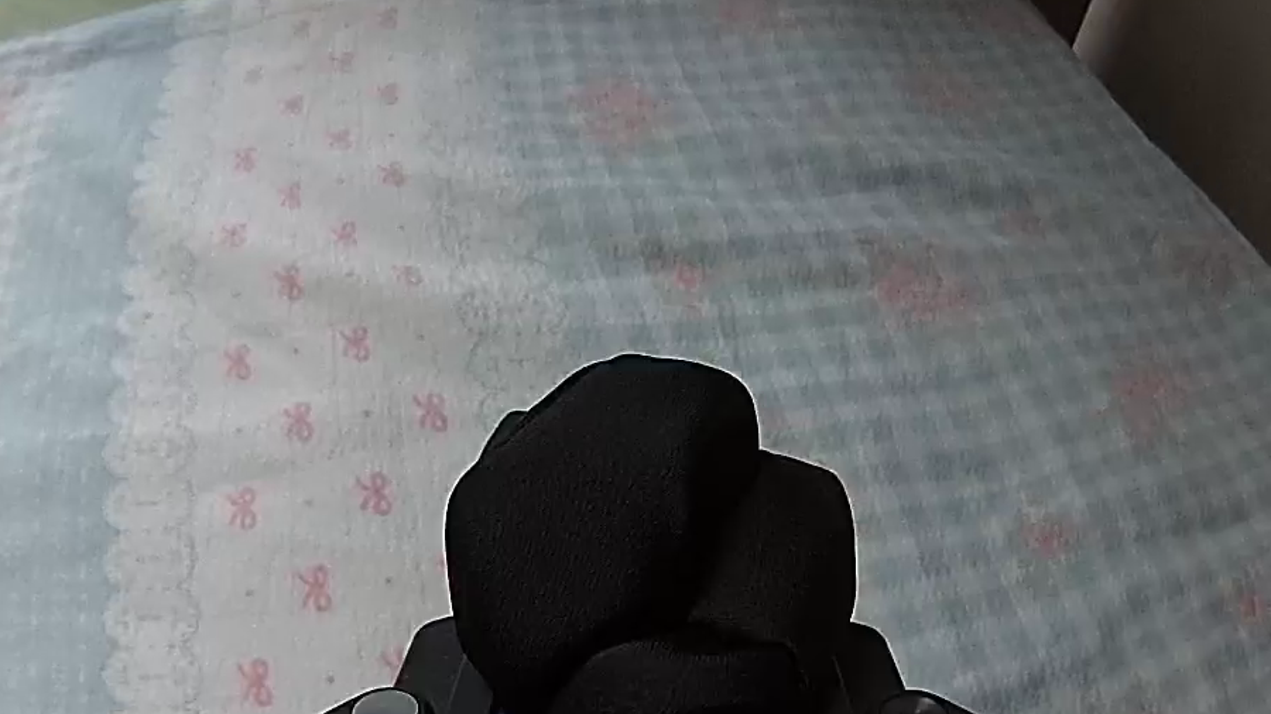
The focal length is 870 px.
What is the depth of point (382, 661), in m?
0.246
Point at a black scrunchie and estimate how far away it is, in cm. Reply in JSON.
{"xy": [647, 573], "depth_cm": 8.3}
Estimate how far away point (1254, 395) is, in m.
0.327
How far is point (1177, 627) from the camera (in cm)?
26.2
